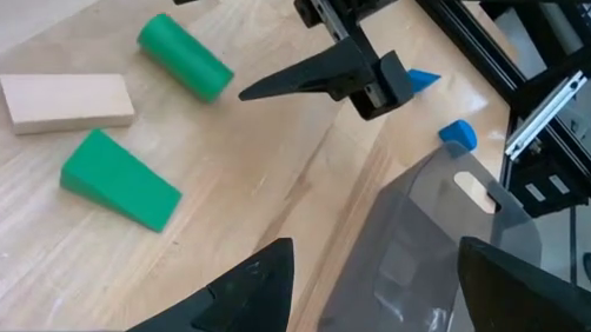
How wide must the gripper open to fit around the green block at [104, 173], in centimeters? Tell me briefly. -> A gripper closing on the green block at [104, 173] needs an opening of about 3.2 centimeters.
Could you estimate how far the green block at [104, 173] is from the camera, in centimeters? Tell me briefly. -> Relative to the camera, the green block at [104, 173] sits at a depth of 21.0 centimeters.
